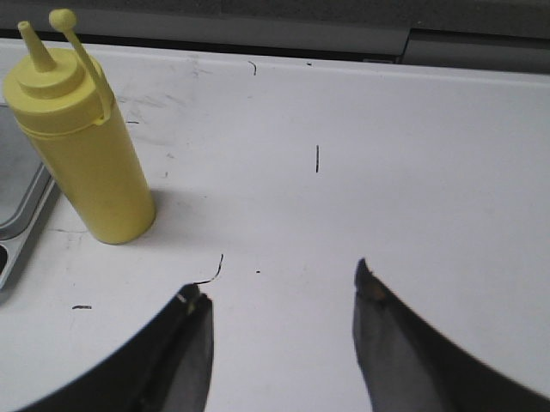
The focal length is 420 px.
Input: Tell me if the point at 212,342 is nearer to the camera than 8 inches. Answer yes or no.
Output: Yes
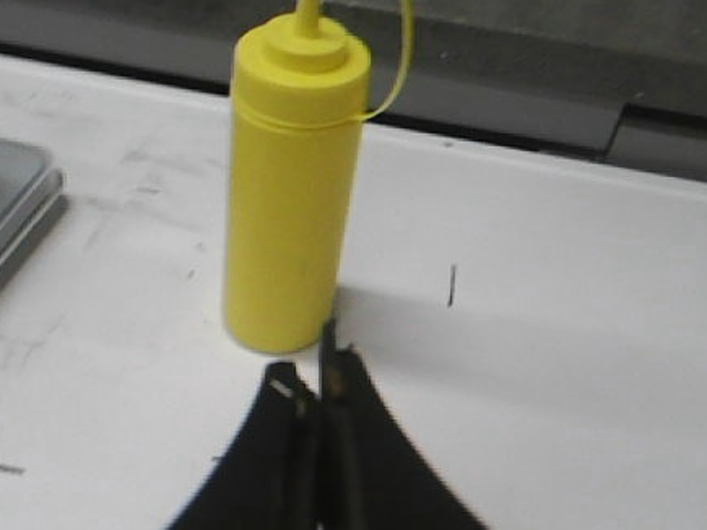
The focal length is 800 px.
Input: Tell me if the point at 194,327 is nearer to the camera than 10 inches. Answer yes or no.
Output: No
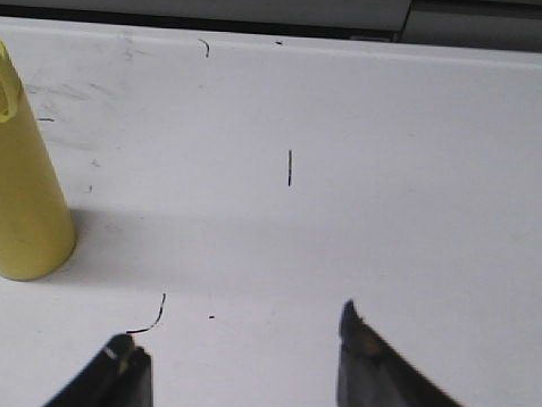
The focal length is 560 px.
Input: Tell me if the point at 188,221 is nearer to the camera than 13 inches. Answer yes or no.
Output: No
